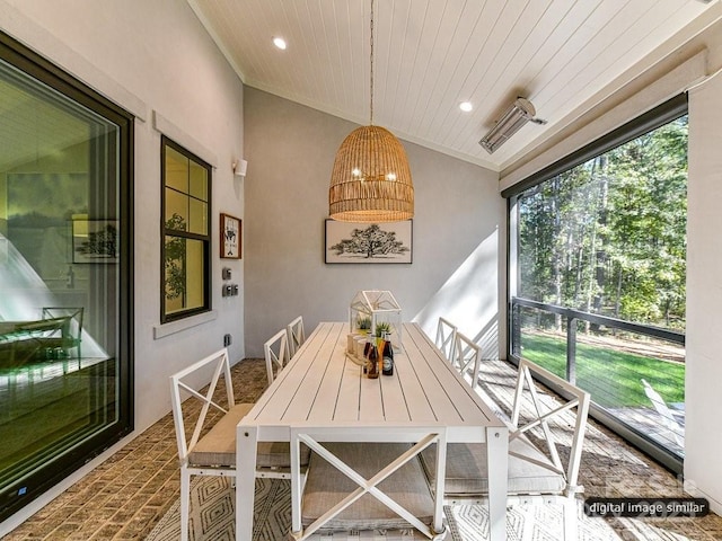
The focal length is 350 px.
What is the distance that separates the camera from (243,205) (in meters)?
4.56

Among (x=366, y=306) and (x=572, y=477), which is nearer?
(x=572, y=477)

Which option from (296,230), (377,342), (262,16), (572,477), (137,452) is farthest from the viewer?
(296,230)

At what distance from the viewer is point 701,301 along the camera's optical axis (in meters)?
1.89

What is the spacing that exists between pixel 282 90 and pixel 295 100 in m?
0.19

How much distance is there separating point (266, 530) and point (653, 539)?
1829 millimetres

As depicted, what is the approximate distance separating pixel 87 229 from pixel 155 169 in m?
0.82

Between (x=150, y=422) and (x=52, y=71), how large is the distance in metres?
2.39

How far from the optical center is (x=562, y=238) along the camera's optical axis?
3.45 m

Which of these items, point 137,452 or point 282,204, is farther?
point 282,204

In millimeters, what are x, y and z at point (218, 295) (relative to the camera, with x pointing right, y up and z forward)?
(-1588, -282, 3889)

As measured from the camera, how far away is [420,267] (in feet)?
15.2

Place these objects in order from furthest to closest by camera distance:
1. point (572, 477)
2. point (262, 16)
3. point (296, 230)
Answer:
point (296, 230)
point (262, 16)
point (572, 477)

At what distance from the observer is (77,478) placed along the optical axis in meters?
2.04

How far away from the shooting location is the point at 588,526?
1733 millimetres

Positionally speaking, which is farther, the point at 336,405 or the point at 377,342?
the point at 377,342

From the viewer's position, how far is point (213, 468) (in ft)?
4.92

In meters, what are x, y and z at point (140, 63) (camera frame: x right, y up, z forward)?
(-1.62, 1.52, 2.57)

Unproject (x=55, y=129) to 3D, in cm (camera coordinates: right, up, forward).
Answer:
(-169, 78, 194)

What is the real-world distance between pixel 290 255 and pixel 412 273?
1.63 m

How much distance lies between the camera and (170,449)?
2.40 meters

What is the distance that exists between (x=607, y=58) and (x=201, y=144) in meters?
3.41

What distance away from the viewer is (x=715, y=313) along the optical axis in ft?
5.95
